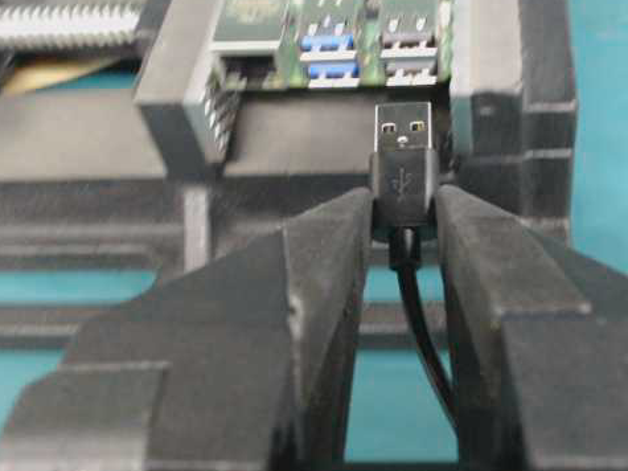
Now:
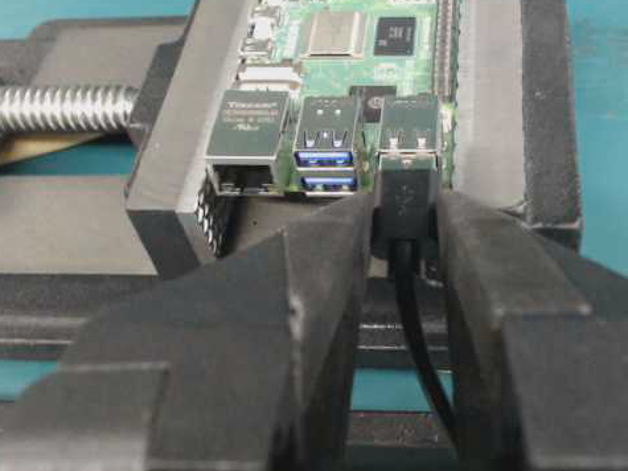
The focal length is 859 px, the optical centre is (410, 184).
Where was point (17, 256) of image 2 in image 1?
[29, 163]
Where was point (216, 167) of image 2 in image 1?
[221, 59]
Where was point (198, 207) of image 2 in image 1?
[205, 100]
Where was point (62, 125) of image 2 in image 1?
[69, 42]
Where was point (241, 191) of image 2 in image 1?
[246, 83]
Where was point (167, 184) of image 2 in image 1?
[174, 80]
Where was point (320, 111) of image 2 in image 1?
[321, 2]
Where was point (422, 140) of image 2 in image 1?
[422, 21]
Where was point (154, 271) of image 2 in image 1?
[164, 171]
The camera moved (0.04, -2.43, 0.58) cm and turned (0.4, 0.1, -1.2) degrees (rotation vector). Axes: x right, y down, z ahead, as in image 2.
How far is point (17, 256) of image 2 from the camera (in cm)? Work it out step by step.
Match in image 1: (29, 163)
Lens distortion: small
Corrected for the turn = (29, 163) rotated by (-0.4, -0.1, 1.2) degrees = (28, 161)
Parallax in y = 161 − 256 = -95 px
Pixels from centre = 161 − 184 = -23 px
Depth = (focal length × move down − pixels from centre × move ahead) / parallax = (859 × (-2.43) − (-23) × 0.58) / (-95) = (-2087.37 − (-13.34)) / (-95) = -2074.03 / (-95) = 21.8 cm
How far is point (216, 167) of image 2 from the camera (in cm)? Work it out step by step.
Match in image 1: (221, 59)
Lens distortion: small
Corrected for the turn = (221, 59) rotated by (-0.4, -0.1, 1.2) degrees = (222, 61)
Parallax in y = 61 − 167 = -106 px
Pixels from centre = 61 − 184 = -123 px
Depth = (focal length × move down − pixels from centre × move ahead) / parallax = (859 × (-2.43) − (-123) × 0.58) / (-106) = (-2087.37 − (-71.34)) / (-106) = -2016.03 / (-106) = 19.0 cm
